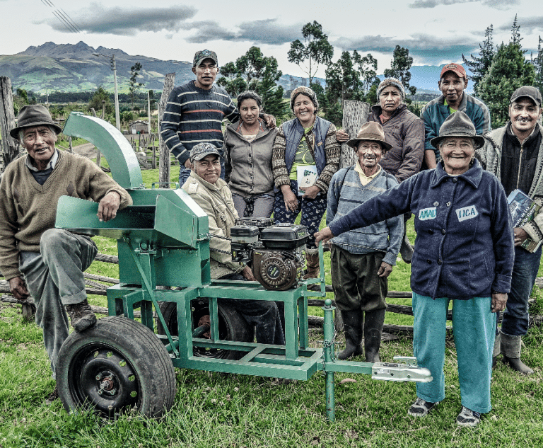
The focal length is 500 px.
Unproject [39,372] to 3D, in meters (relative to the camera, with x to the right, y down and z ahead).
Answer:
(-2.11, 1.36, 4.53)

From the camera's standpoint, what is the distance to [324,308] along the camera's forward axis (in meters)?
3.60

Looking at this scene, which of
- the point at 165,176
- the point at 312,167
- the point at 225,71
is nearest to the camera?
the point at 312,167

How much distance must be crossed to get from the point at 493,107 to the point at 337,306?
68.6 feet

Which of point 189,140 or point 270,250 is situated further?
point 189,140

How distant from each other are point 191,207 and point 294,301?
1.02m

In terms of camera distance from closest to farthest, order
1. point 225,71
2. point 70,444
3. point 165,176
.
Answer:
1. point 70,444
2. point 165,176
3. point 225,71

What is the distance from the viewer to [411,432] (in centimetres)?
345

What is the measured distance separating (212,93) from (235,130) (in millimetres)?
517

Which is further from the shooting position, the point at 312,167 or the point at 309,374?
the point at 312,167

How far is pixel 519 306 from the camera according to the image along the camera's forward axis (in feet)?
15.0

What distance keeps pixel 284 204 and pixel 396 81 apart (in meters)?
1.70

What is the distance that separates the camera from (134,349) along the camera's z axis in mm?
3371

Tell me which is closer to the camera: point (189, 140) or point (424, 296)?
point (424, 296)

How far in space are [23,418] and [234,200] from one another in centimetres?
270

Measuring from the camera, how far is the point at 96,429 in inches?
133

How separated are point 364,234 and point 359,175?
21.2 inches

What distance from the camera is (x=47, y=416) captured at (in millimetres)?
3520

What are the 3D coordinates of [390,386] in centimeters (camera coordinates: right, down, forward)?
(101, 137, 419)

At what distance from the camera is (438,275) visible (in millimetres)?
3434

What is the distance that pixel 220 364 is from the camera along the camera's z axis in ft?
12.1

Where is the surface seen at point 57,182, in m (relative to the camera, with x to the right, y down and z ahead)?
(-1.68, -0.32, 3.90)

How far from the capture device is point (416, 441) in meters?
3.29
